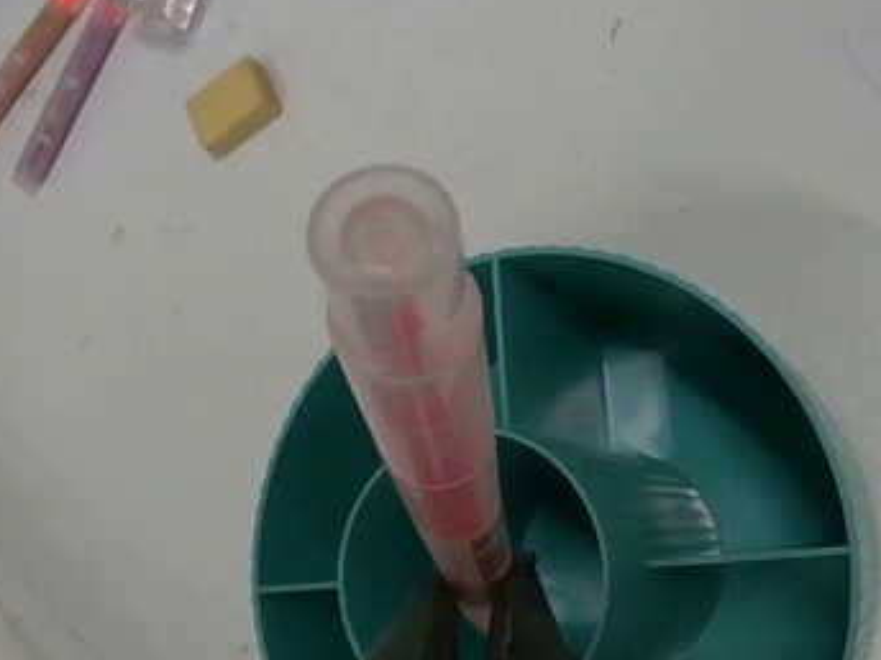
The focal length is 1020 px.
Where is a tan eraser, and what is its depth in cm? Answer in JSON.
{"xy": [239, 101], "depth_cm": 37.8}
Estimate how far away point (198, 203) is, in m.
0.398
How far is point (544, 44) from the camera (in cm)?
33.9
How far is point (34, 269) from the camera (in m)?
0.435
